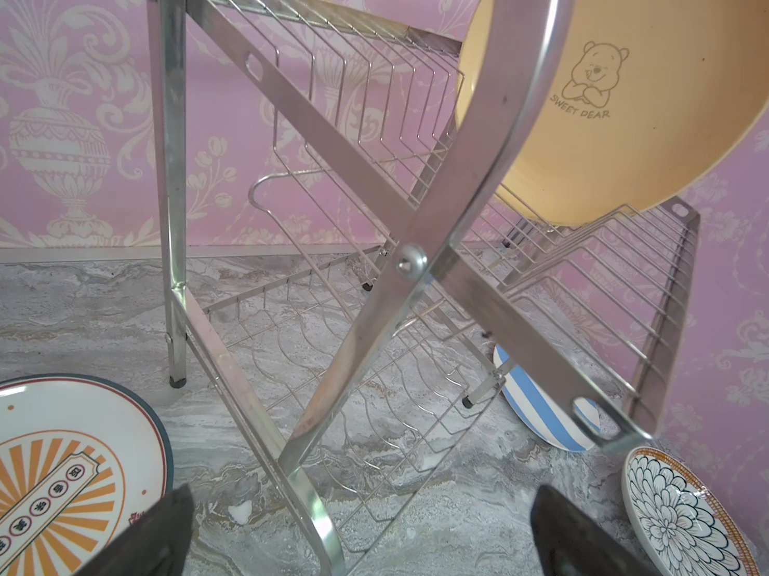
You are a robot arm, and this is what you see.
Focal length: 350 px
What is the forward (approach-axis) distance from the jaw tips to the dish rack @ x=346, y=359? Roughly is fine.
2 in.

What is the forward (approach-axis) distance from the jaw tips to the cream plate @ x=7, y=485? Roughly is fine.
5 in.

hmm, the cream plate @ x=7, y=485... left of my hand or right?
Left.

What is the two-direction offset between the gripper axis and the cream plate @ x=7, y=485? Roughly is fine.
Left by 11 in / down by 6 in.

